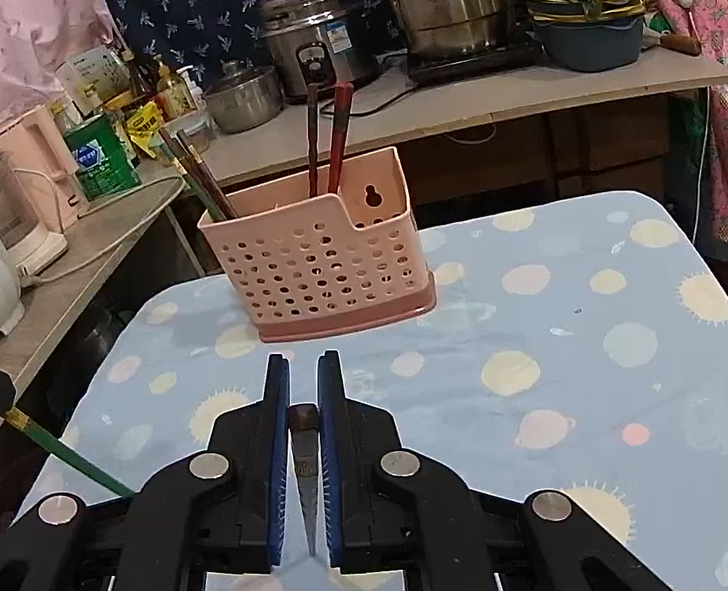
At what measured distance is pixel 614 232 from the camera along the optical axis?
18.23 inches

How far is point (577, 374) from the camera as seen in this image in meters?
0.350

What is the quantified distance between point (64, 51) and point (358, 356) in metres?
1.243

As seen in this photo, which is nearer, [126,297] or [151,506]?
[151,506]

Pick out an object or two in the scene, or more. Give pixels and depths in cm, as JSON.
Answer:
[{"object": "dark brown chopstick", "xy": [304, 422], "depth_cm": 11.8}]

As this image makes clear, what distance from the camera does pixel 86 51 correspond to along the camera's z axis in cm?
113.1

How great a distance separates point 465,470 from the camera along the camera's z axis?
0.320 meters

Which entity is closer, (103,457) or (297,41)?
(103,457)

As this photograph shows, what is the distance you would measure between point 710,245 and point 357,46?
0.916 metres

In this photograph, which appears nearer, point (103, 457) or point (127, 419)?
point (103, 457)

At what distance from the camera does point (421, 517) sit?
0.228ft

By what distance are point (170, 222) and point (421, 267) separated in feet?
2.038

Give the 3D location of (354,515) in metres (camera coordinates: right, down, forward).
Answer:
(-0.001, 0.036, 0.074)

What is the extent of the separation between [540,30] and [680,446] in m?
0.796

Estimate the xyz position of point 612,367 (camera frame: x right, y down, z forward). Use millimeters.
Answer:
(194, 59, 343)

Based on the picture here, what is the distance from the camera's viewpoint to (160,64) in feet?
3.683

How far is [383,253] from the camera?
1.406 feet

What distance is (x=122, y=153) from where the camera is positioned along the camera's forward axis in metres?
0.921
